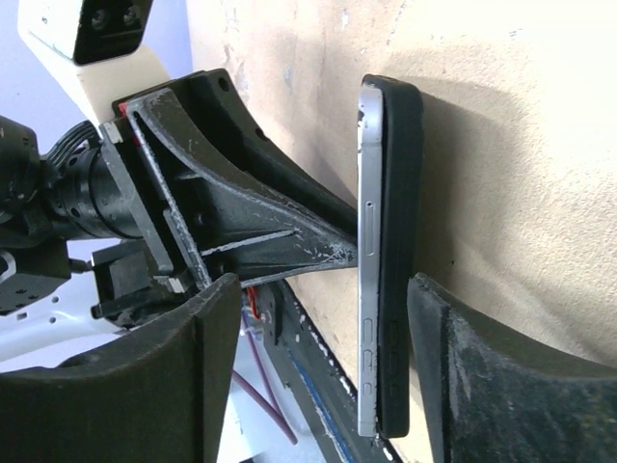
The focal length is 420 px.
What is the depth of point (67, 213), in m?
0.231
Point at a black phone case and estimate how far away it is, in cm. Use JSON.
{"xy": [401, 94], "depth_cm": 13.5}
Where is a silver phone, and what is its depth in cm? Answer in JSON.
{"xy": [370, 98], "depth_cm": 13.6}
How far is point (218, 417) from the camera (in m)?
0.114
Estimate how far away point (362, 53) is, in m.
0.199
